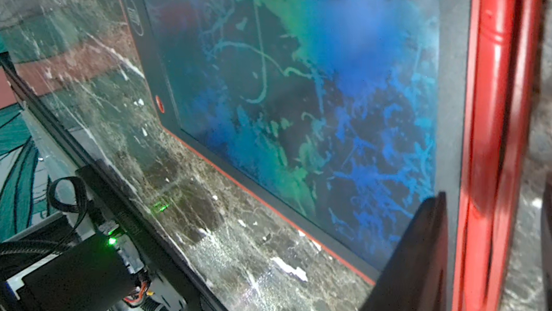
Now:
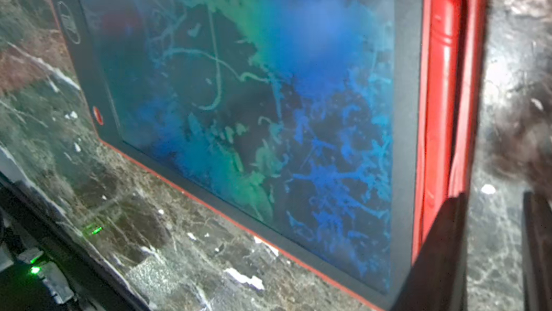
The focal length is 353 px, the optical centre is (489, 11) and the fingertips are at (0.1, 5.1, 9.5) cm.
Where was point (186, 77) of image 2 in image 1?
[234, 70]
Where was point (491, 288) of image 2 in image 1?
[539, 309]
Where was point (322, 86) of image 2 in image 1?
[363, 84]
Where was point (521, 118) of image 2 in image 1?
out of view
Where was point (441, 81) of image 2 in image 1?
[490, 82]
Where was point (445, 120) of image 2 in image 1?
[493, 126]
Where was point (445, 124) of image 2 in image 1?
[494, 130]
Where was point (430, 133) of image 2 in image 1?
[476, 140]
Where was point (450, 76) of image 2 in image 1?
[500, 77]
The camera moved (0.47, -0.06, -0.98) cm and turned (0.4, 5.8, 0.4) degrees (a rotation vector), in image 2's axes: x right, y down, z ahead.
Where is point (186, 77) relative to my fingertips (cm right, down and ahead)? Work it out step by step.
Match in image 1: (234, 70)
Lens distortion: small, but non-square pixels can throw off triangulation
Depth ≈ 14.6 cm
Right of the camera ≈ -12.6 cm
Down from the camera ≈ 2.5 cm
From the fingertips = (right, down, depth) - fingertips = (-12.6, 2.5, 14.6) - (0.1, 5.1, 9.5) = (-12.7, -2.6, 5.1) cm
If I closed now, would that point be between the fingertips? no
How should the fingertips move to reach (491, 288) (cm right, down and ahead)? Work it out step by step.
Match in image 1: (539, 309)
Lens distortion: small
Corrected for the turn = (539, 309) rotated by (-0.4, -5.8, -0.4) degrees = (505, 310)
Parallax in y = 310 - 288 = 22 px
Pixels from centre = 310 - 11 = 299 px
Depth = (focal length × move down - pixels from centre × move ahead) / parallax = (353 × (-0.06) - 299 × (-0.98)) / 22 = (-21.18 - (-293.02)) / 22 = 271.84 / 22 = 12.4 cm
Right of the camera ≈ 0.1 cm
Down from the camera ≈ 9.1 cm
From the fingertips = (right, down, depth) - fingertips = (0.1, 9.1, 12.4) - (0.1, 5.1, 9.5) = (0.0, 4.0, 2.9) cm
If I closed now, would that point be between the fingertips? no
